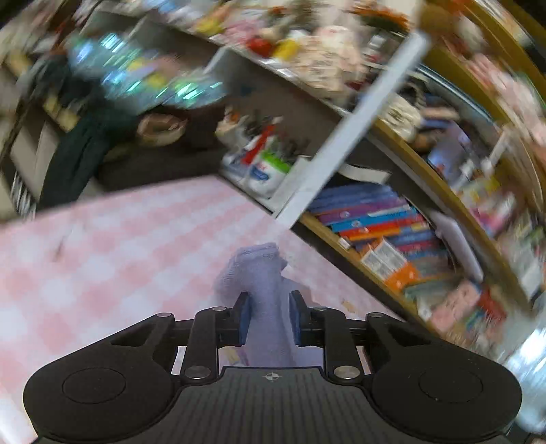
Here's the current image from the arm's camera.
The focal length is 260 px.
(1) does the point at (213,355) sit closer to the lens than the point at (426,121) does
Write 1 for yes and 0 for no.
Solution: 1
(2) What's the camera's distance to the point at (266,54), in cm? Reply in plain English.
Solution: The point at (266,54) lies at roughly 53.3 centimeters from the camera.
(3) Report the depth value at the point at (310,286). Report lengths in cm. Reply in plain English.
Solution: The depth of the point at (310,286) is 43.3 centimeters.
